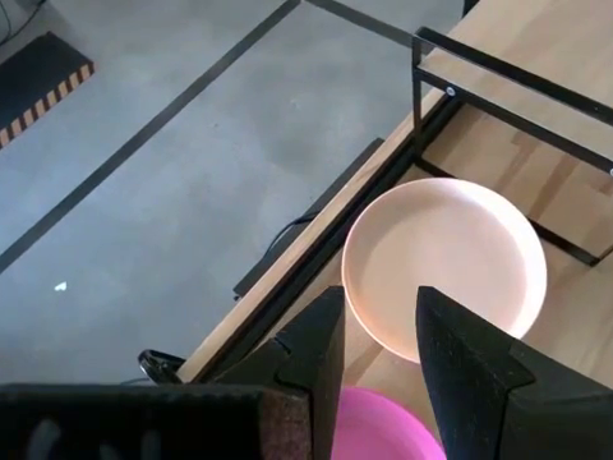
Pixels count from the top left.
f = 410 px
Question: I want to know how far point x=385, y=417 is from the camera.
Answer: approximately 333 mm

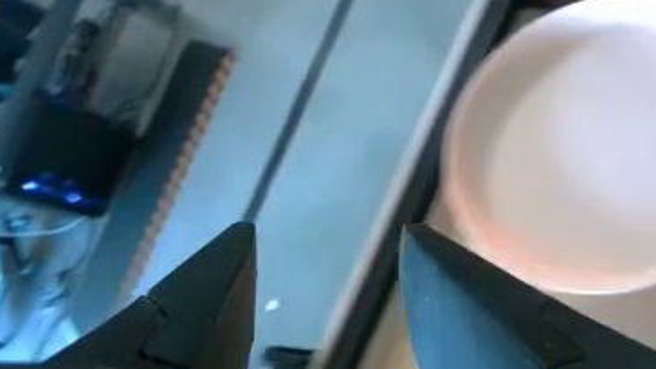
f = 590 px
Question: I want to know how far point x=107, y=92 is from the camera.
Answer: approximately 3150 mm

